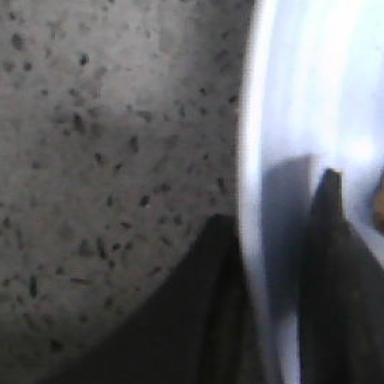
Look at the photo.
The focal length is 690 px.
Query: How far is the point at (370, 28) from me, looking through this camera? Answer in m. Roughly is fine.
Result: Looks like 0.13 meters.
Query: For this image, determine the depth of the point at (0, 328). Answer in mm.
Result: Its depth is about 129 millimeters.
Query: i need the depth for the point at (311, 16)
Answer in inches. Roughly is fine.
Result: About 5 inches.
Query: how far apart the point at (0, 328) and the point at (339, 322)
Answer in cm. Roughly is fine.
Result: Around 6 centimeters, point to point.
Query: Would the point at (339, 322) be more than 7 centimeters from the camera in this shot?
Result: yep
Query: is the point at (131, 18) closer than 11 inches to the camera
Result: yep
